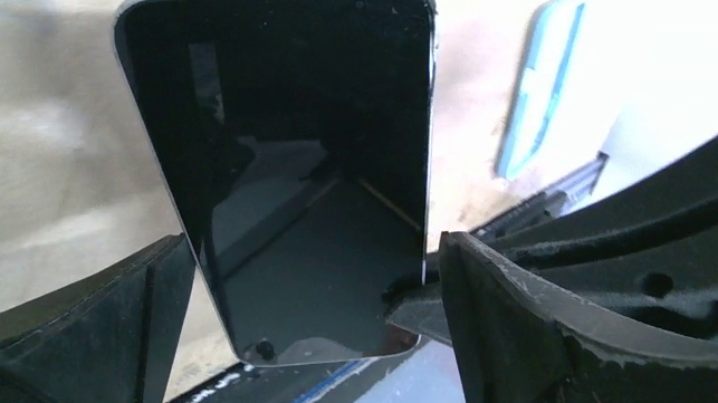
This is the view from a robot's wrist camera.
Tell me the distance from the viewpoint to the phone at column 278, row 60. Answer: 10.8cm from the camera.
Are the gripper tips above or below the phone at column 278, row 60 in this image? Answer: The gripper tips appear below the phone at column 278, row 60 in the image.
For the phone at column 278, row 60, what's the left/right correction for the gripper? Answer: About 0.7cm left.
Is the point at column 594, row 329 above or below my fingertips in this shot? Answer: The point at column 594, row 329 appears below the fingertips in the shot.
